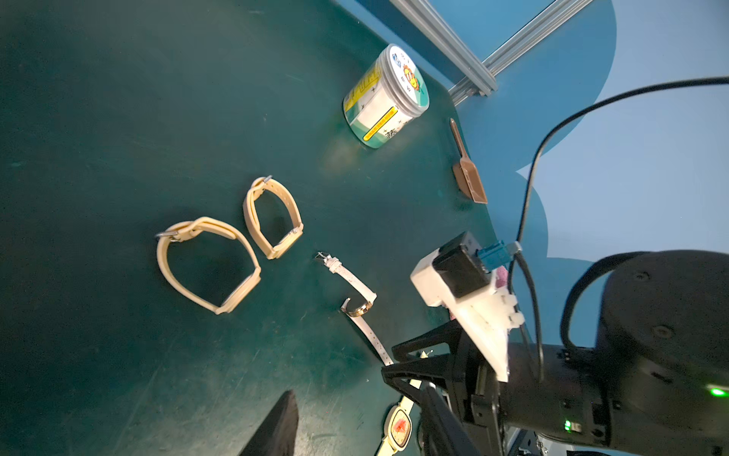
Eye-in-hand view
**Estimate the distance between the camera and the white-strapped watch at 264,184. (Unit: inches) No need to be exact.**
About 9 inches

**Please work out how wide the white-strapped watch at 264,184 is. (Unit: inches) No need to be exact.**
About 2 inches

